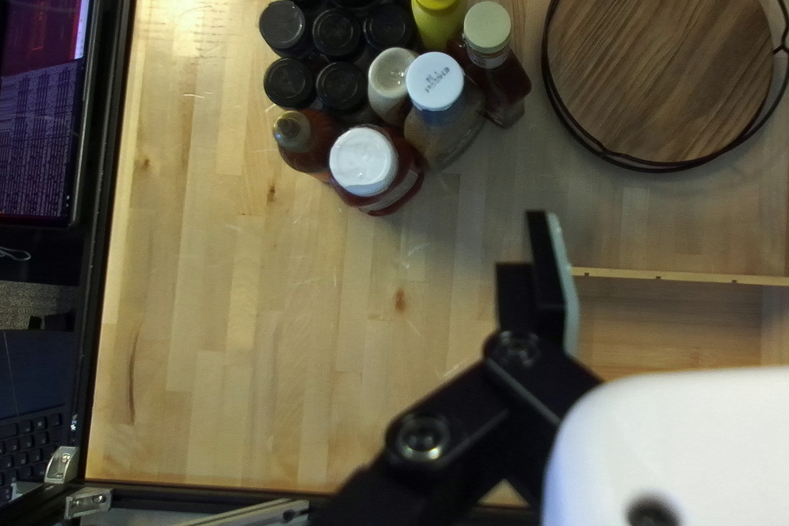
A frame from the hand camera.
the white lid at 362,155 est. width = 54 millimetres
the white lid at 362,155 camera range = 494 millimetres
